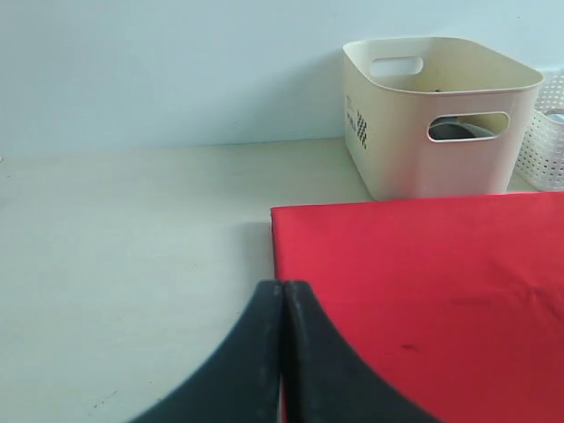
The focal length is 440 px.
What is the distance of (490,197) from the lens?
1.501 ft

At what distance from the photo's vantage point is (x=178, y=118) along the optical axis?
65.1cm

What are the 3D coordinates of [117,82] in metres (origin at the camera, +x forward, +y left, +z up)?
(0.614, 0.228, 0.178)

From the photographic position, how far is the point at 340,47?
612 millimetres

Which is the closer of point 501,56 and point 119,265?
point 119,265

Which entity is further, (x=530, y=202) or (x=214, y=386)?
(x=530, y=202)

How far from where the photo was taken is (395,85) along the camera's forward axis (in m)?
0.663

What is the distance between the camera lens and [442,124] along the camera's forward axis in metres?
0.461

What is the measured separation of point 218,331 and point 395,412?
1.047 ft

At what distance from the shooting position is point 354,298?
14.08 inches

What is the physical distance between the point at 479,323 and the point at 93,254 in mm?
363

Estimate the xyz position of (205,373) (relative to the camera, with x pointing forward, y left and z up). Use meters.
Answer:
(0.075, 0.012, -0.026)

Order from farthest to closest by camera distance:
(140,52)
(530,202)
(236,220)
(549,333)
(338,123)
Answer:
(338,123) > (140,52) > (236,220) > (530,202) > (549,333)

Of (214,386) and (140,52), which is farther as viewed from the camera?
(140,52)

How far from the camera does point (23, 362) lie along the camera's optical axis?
0.350m

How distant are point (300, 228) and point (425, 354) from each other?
0.513 ft

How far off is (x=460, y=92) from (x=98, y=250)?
0.390 metres

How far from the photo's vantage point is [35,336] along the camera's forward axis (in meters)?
0.372

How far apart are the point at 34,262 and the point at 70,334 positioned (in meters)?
0.122

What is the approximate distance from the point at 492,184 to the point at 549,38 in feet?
1.000

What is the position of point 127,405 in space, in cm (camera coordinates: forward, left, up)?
(31.7, 10.7, -13.3)

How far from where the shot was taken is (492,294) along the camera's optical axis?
35.6cm

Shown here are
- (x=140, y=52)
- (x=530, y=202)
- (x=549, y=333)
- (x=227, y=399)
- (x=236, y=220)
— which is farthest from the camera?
(x=140, y=52)
